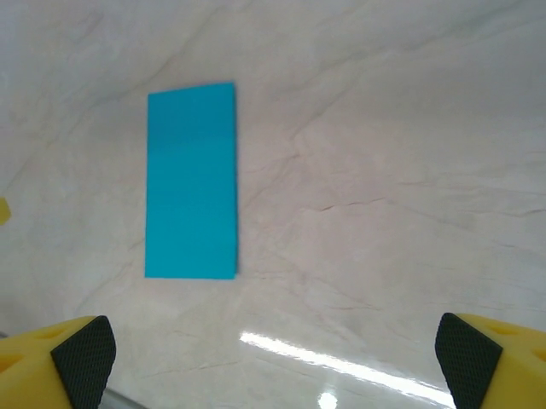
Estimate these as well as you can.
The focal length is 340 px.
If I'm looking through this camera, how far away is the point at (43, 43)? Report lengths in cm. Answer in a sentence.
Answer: The point at (43, 43) is at a depth of 51 cm.
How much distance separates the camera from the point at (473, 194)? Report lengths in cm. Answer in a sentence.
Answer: The distance from the camera to the point at (473, 194) is 23 cm.
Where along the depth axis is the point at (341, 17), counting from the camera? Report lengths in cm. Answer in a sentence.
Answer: The point at (341, 17) is at a depth of 29 cm.
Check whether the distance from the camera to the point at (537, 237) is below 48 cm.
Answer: Yes
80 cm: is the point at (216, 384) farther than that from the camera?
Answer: No
